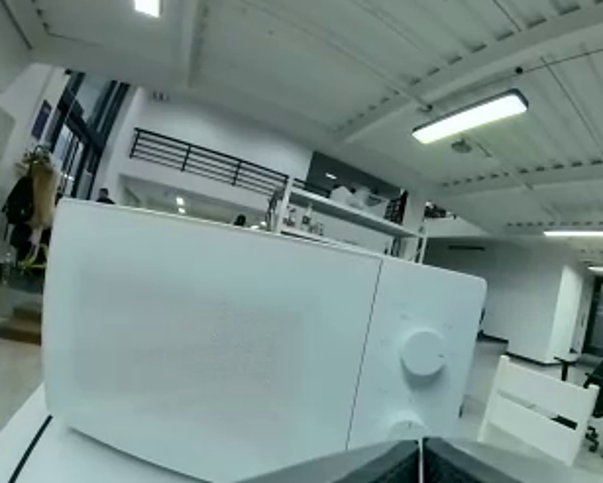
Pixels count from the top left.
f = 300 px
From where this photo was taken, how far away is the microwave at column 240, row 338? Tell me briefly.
Close to 28 centimeters.
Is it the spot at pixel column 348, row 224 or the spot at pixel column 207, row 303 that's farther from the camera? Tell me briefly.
The spot at pixel column 348, row 224, it's more distant.
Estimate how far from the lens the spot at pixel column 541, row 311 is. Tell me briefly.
Approximately 338 centimeters.
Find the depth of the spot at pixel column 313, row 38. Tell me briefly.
The camera is 240 centimeters from the spot at pixel column 313, row 38.
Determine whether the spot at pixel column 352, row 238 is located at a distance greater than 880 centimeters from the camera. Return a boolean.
false
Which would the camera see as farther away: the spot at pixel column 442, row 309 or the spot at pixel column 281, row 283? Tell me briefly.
The spot at pixel column 281, row 283 lies farther out.
